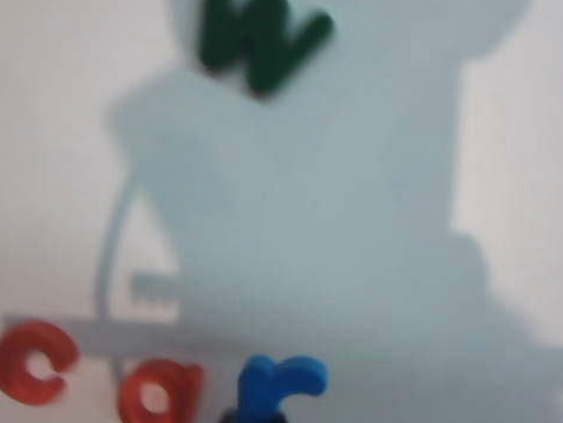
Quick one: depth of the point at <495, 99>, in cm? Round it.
12 centimeters
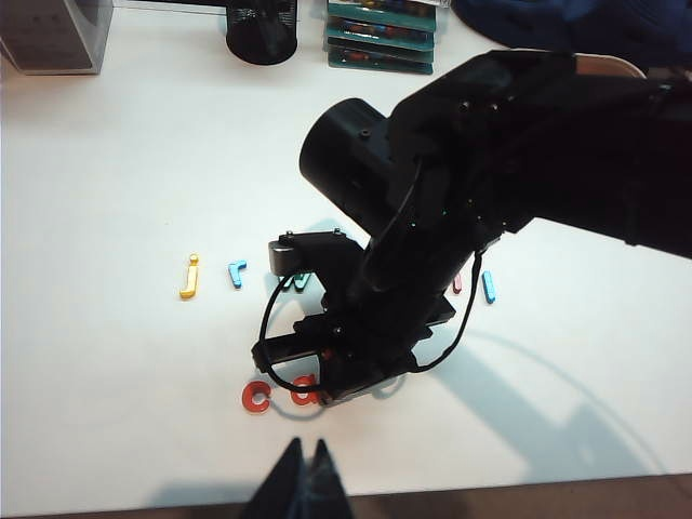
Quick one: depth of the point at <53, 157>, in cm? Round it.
47 centimeters
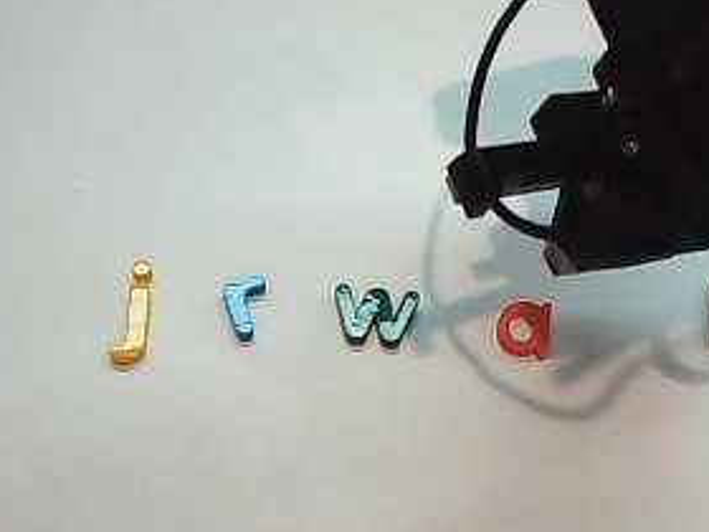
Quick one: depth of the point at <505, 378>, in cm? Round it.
44 centimeters
